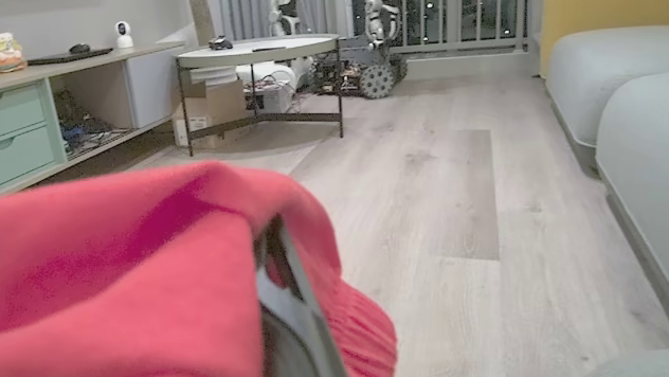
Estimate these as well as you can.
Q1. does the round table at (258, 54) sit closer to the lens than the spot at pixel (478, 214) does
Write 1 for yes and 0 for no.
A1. 0

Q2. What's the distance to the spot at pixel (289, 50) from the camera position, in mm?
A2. 2214 mm

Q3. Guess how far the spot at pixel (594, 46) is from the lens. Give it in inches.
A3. 82.4 in

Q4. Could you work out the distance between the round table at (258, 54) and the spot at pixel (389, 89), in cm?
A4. 122.1 cm

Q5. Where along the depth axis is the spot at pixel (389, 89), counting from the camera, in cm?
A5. 324.8 cm

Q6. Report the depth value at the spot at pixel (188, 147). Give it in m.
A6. 2.379 m

